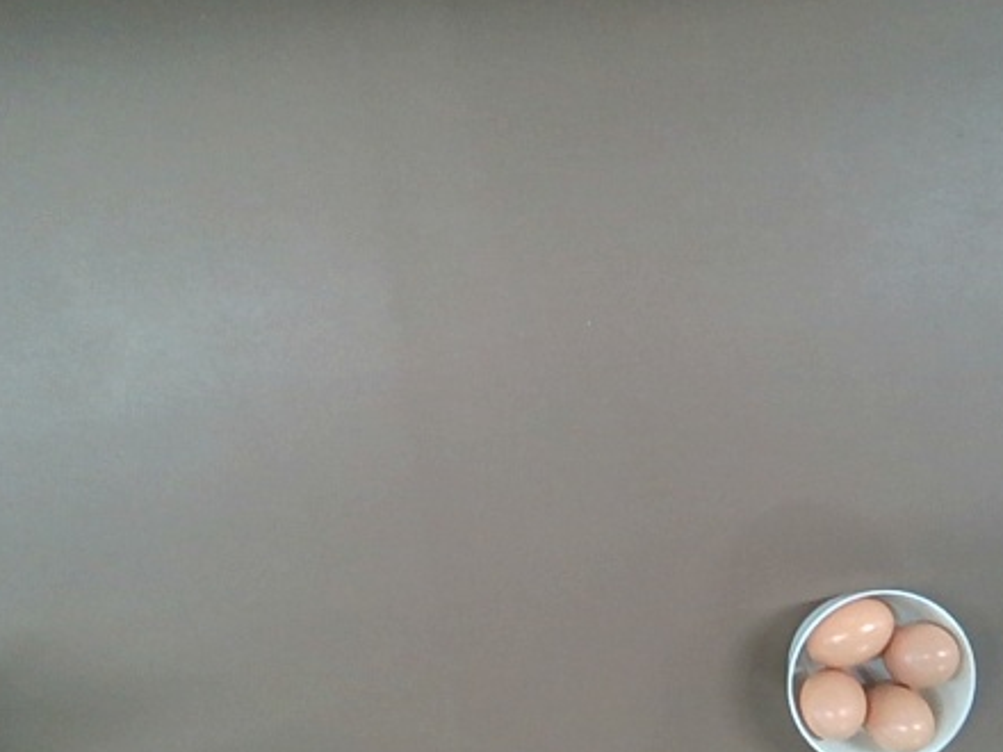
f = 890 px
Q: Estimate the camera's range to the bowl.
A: 551 millimeters
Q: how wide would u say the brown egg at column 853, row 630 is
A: 37 millimeters
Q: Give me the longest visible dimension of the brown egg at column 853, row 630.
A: 58 millimeters
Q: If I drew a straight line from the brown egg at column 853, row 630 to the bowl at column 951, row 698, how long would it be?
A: 77 millimeters
